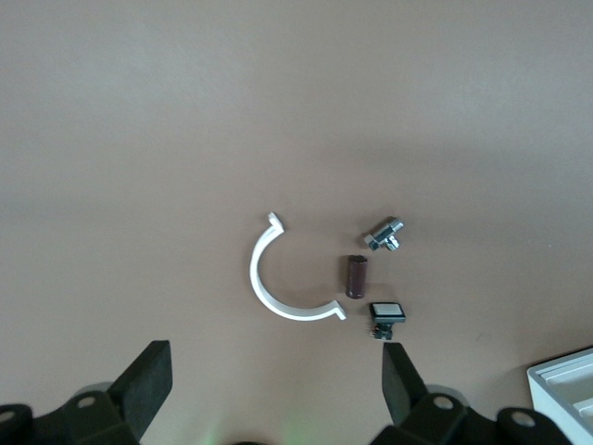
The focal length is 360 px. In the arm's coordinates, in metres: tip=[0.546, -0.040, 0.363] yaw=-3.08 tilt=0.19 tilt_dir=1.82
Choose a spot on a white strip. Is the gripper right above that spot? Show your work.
White strip: pixel (320, 312)
Going straight down, the gripper lands at: (282, 200)
Offset right in the image ≈ 0.052 m
Offset up in the image ≈ -0.177 m
Image right, in the arm's axes = (cos(yaw), sin(yaw)) = (cos(-3.08), sin(-3.08)) = (-0.998, -0.062)
Image up, in the arm's axes = (-sin(yaw), cos(yaw)) = (0.062, -0.998)
Move = offset right × image right + offset up × image up = 0.052 × (-0.998, -0.062) + (-0.177) × (0.062, -0.998) = (-0.063, 0.173) m
Goal = tip + move = (0.546, -0.040) + (-0.063, 0.173) = (0.483, 0.133) m
Length of the move = √((-0.063)² + 0.173²) = 0.184 m
Lined up (within 0.02 m)? 0.184 ≥ 0.02, so no
